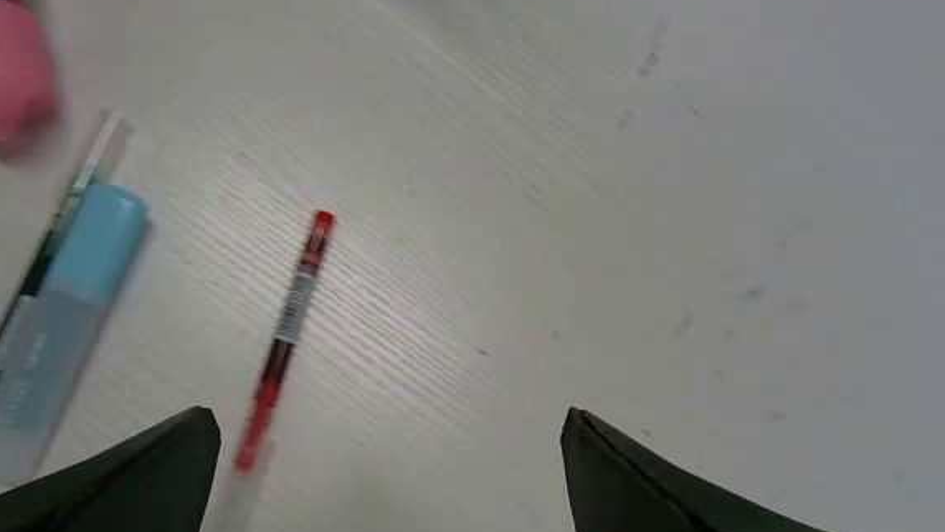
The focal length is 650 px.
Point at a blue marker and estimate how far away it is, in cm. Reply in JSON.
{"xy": [55, 339], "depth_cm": 24.0}
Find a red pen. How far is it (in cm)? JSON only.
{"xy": [304, 278], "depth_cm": 26.7}
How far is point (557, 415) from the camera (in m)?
0.29
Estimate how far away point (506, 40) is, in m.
0.31
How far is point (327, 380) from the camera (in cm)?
27.2
